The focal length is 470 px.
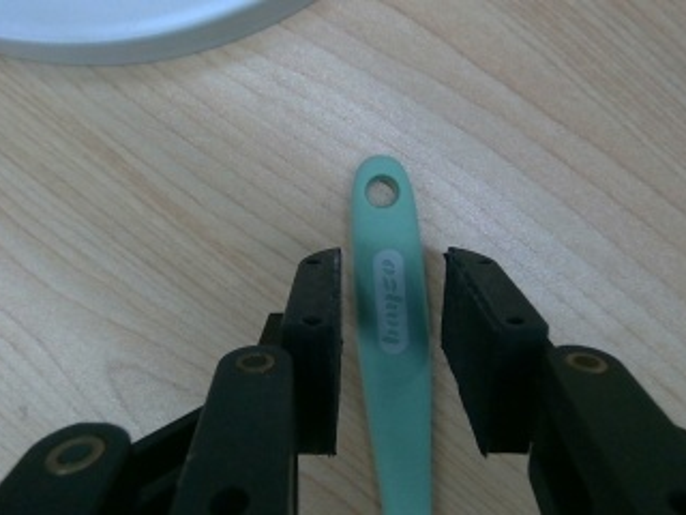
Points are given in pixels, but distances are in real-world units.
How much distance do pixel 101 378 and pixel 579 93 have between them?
141 mm

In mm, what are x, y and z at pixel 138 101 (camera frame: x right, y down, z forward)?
(-51, -39, 118)

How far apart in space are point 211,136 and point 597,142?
0.316ft

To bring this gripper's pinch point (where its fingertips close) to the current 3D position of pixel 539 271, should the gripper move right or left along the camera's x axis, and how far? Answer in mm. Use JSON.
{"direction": "right", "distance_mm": 38}

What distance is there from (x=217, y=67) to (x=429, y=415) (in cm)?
10.1

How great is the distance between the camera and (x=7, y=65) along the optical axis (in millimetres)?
119

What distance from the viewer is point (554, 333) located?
0.383ft

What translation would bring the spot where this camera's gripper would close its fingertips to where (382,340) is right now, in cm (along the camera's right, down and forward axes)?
(-0.2, 1.3, 0.0)

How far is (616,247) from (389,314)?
0.200ft

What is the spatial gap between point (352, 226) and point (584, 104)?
2.56 inches

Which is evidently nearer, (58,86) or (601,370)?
(601,370)

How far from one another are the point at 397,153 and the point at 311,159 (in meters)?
0.02

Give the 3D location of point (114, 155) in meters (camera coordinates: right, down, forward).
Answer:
(-0.058, -0.026, 0.119)

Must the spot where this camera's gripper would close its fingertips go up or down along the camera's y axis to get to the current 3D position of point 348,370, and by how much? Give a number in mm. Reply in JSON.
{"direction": "down", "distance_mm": 23}

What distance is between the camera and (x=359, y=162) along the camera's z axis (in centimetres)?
11.6

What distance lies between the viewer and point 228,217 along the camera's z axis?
11.8cm

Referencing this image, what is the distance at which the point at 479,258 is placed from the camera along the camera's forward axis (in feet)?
0.29

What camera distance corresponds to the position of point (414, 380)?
0.11m

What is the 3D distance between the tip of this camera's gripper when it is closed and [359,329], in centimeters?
1.4

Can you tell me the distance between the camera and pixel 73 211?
120 mm

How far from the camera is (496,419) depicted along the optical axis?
0.07 metres

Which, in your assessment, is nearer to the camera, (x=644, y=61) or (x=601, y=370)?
(x=601, y=370)

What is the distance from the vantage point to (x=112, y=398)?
4.81 inches

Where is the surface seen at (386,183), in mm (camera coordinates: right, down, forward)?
(11, -18, 116)

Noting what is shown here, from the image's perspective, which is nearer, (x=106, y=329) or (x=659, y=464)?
(x=659, y=464)
